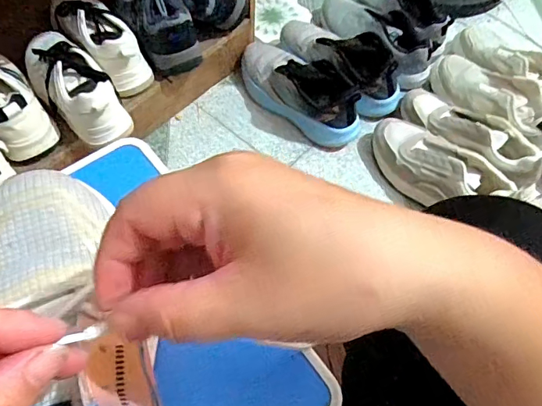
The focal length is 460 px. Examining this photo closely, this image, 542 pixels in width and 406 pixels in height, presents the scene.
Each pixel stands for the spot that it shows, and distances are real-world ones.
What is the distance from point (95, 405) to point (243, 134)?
770 millimetres

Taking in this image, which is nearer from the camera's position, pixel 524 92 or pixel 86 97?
pixel 86 97

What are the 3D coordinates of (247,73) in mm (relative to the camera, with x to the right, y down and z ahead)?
(-48, -261, 926)

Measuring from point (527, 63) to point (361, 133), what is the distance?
13.45 inches

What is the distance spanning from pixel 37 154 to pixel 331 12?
0.681 m

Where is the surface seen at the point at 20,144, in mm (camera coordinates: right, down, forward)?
(-372, -88, 685)

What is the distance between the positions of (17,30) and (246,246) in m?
1.078

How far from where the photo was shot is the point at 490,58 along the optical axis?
3.091ft

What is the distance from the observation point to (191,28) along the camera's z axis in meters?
0.767

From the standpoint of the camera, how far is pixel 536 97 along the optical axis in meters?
0.864

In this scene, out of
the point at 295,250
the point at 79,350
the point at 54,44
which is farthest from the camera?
the point at 54,44

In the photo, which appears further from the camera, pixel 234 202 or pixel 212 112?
pixel 212 112

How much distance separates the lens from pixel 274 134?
91.3 centimetres

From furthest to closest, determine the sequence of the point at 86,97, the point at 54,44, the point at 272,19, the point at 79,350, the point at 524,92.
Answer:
the point at 272,19, the point at 524,92, the point at 54,44, the point at 86,97, the point at 79,350

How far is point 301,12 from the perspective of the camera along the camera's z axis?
108.2 cm

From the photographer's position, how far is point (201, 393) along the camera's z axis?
0.264 m

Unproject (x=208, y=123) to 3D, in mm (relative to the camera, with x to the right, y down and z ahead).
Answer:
(-123, -157, 916)

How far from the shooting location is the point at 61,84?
690 millimetres

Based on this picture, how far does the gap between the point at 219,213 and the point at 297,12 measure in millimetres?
1038

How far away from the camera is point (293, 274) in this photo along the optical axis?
14.2 cm

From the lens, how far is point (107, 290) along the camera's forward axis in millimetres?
169

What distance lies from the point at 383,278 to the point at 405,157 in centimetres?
71.0

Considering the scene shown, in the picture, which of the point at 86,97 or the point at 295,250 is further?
the point at 86,97
